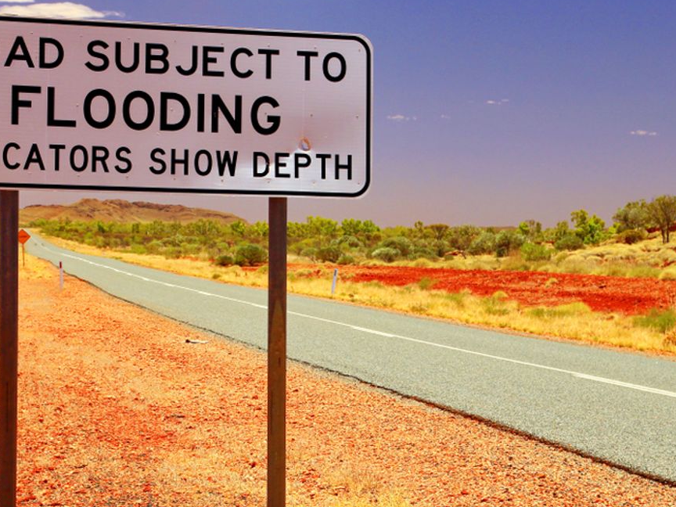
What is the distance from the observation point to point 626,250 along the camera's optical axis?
5239 cm

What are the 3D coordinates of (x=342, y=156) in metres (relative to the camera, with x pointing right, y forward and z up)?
(0.02, 3.25, 0.44)

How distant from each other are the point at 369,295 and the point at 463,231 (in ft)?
123

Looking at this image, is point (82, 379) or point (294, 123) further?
point (82, 379)

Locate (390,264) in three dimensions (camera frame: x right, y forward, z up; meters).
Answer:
(3.33, 46.39, -0.67)

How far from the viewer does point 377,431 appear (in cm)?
654

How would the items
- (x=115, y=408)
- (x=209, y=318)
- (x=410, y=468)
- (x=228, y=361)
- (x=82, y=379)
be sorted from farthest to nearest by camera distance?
(x=209, y=318) > (x=228, y=361) > (x=82, y=379) > (x=115, y=408) > (x=410, y=468)

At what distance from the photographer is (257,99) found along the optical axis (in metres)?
3.21

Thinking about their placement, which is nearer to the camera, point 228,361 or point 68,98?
point 68,98

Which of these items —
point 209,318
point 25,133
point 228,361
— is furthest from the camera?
point 209,318

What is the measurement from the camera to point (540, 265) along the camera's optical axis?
39494 millimetres

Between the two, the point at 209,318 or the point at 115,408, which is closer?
the point at 115,408

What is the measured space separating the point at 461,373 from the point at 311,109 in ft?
23.0

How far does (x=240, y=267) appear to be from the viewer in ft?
140

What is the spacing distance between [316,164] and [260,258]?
42.0 meters

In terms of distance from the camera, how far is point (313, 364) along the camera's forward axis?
10.2 m

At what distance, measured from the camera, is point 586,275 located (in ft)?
109

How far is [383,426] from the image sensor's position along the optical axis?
6.72m

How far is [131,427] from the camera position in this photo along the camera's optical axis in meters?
6.47

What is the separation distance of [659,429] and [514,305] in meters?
14.6

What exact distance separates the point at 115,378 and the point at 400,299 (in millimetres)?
14173

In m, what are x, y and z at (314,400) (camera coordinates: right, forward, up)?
(-0.26, 7.77, -1.58)

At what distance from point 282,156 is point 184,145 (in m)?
0.44
